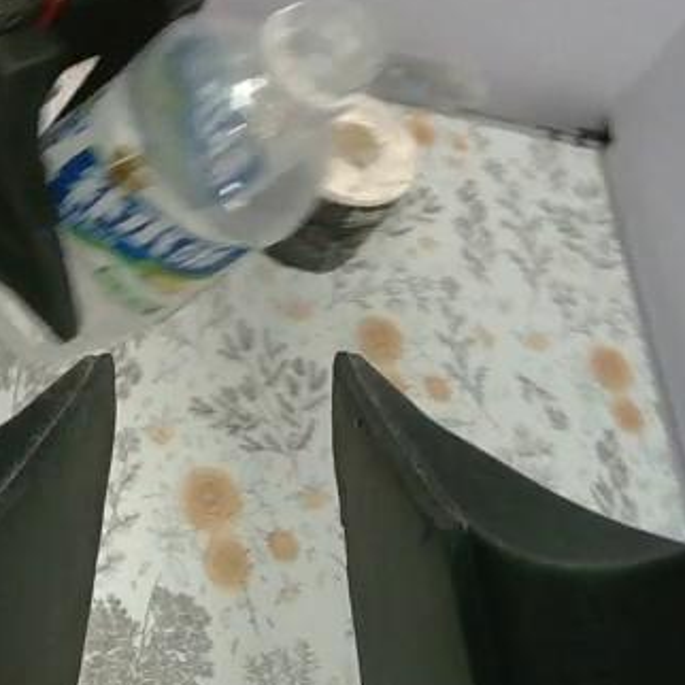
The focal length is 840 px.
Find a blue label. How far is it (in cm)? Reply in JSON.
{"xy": [98, 213], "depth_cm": 26.0}
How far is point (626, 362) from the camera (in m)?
0.68
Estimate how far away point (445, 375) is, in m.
0.63
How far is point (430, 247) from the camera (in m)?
0.69
